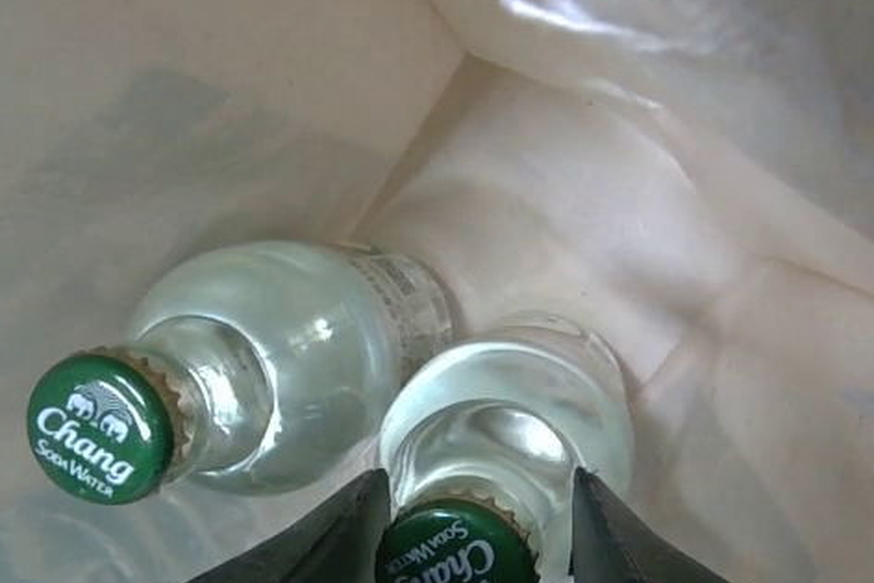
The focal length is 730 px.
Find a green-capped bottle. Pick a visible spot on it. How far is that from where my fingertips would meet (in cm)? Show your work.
Where the fingertips would meet: at (476, 487), depth ~ 14.9 cm
Green-capped bottle: at (263, 359), depth ~ 15.3 cm
Forward = object depth - fingertip depth = 15.3 - 14.9 = 0.4 cm
Right of the fingertips ~ -4.5 cm
Down from the fingertips ~ -2.6 cm
Total distance = sqrt(forward**2 + right**2 + down**2) = sqrt(0.4**2 + (-4.5)**2 + (-2.6)**2) = 5.2 cm
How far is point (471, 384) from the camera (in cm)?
16.5
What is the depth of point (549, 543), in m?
0.140
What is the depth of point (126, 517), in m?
0.167
